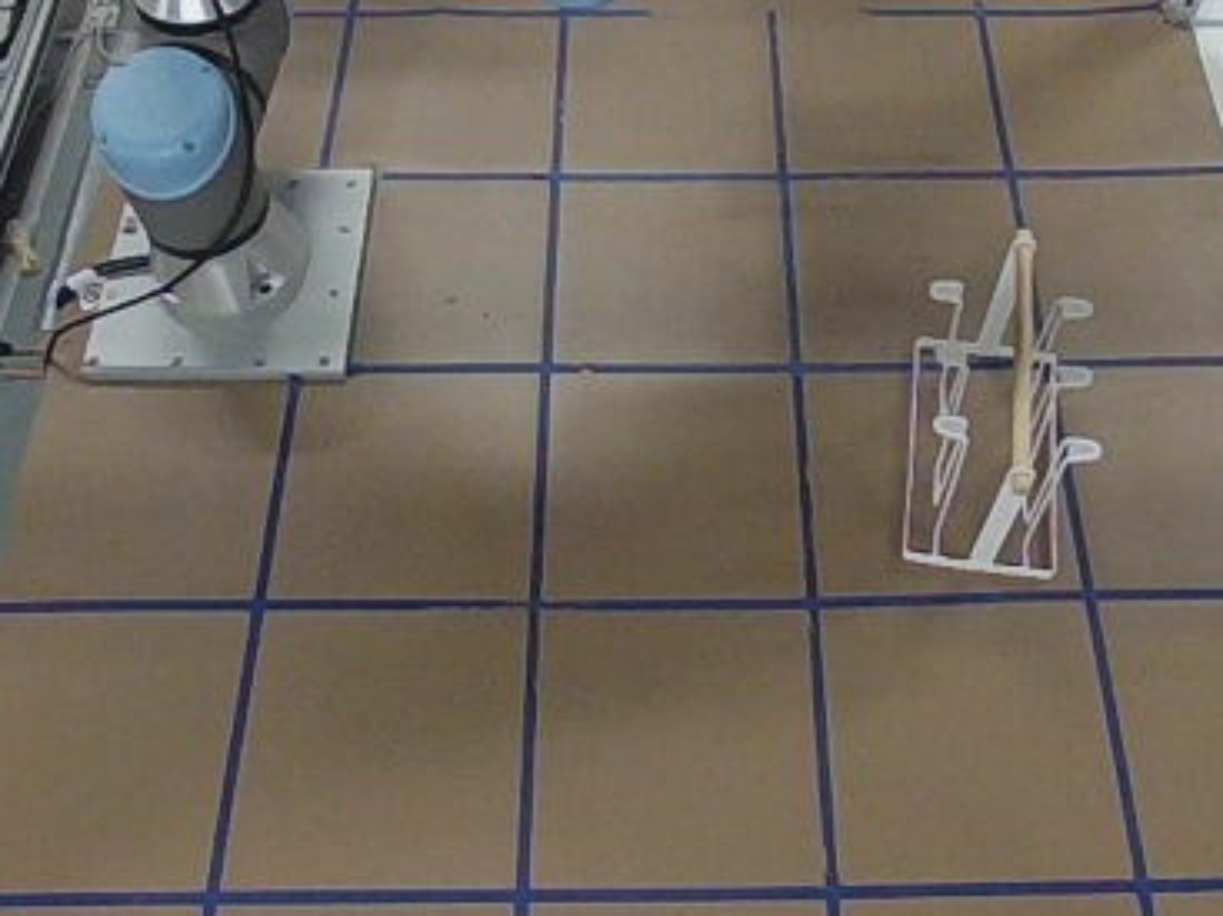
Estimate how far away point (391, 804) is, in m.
0.980
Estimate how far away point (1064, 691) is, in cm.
102.0
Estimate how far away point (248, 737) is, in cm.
100.6
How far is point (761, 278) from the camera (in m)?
1.229
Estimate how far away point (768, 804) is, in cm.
97.8
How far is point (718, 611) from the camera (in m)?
1.059
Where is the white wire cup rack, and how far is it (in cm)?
(981, 408), 115.1 cm
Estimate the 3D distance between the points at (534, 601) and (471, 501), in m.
0.116
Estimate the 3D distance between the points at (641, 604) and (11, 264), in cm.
172.3
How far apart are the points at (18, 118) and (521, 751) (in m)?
1.847
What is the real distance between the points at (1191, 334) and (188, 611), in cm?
96.2
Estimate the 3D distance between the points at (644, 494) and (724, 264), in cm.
26.9
